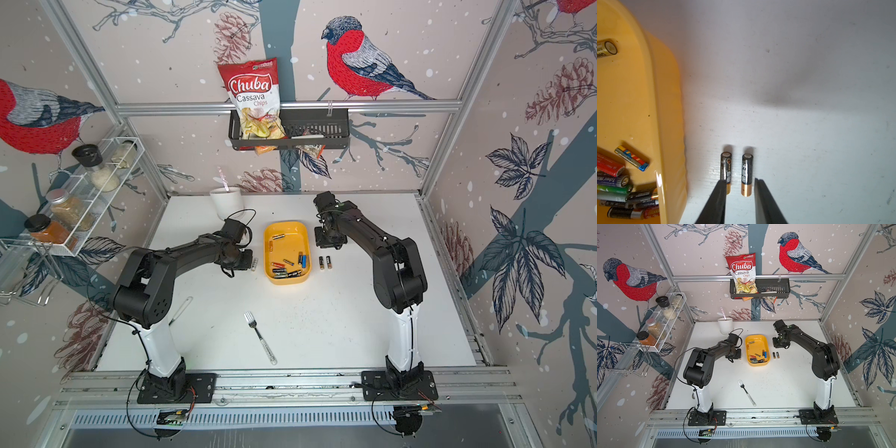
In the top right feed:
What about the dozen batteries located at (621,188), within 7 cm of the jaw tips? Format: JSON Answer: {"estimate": false}
